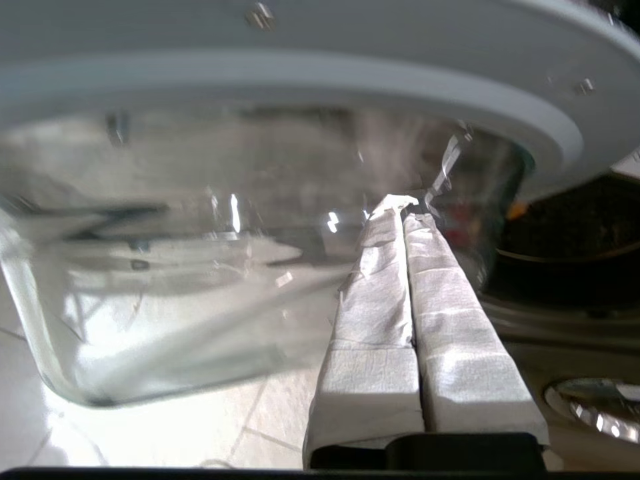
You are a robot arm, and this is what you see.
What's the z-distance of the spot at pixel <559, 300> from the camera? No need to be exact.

That's 0.80 m.

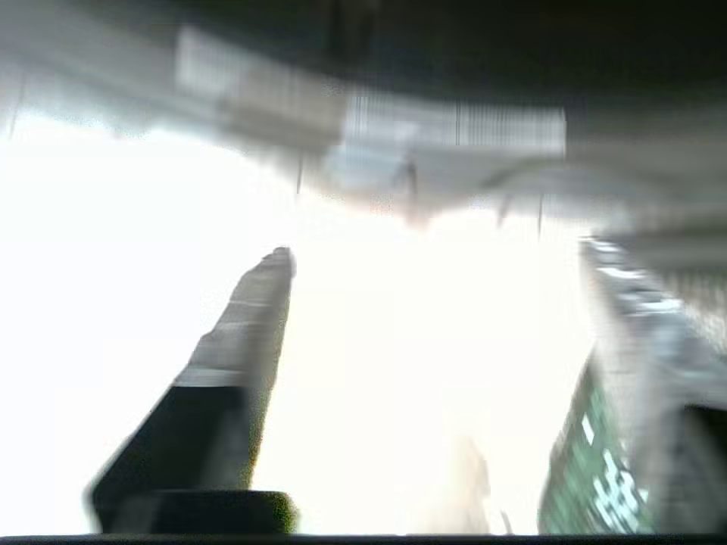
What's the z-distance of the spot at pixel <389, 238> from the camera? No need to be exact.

That's 0.65 m.

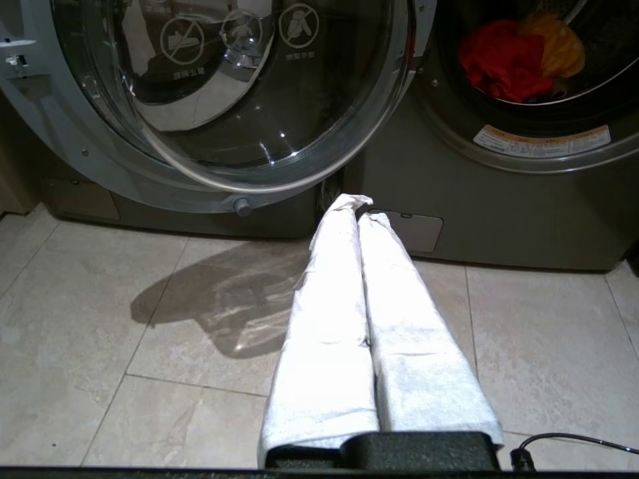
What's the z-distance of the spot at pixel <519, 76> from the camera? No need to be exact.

That's 0.86 m.

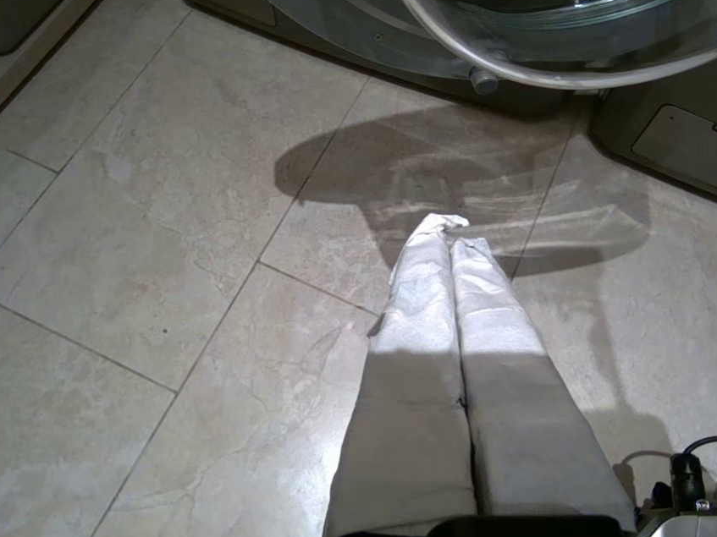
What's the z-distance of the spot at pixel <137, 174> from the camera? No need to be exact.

That's 0.89 m.

